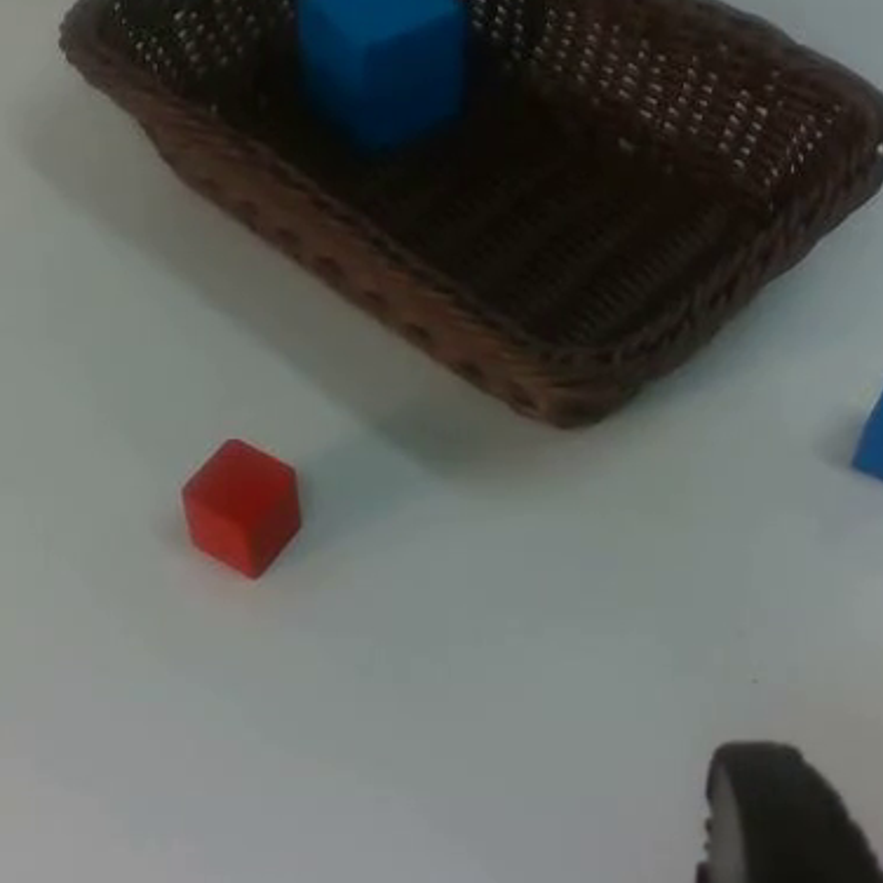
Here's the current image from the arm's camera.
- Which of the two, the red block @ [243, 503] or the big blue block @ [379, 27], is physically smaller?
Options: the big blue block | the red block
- the red block
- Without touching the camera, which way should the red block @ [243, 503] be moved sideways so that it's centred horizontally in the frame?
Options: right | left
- right
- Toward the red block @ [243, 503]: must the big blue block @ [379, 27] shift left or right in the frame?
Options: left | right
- left
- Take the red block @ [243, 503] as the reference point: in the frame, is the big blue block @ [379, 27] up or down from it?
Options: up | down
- up
